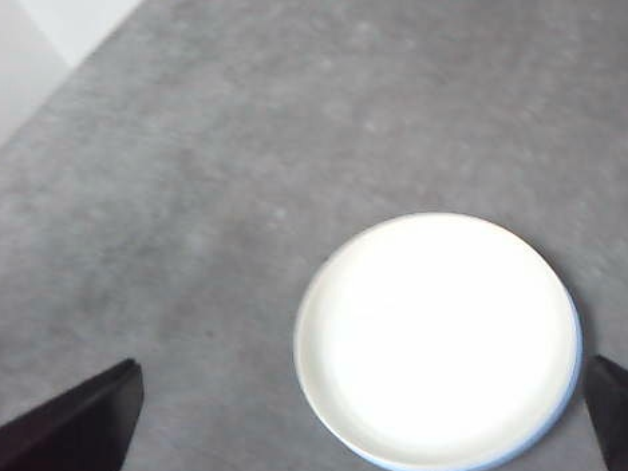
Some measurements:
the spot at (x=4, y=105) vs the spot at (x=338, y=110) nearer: spot at (x=338, y=110)
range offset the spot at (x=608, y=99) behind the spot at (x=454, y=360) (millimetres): 95
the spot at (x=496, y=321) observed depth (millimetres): 451
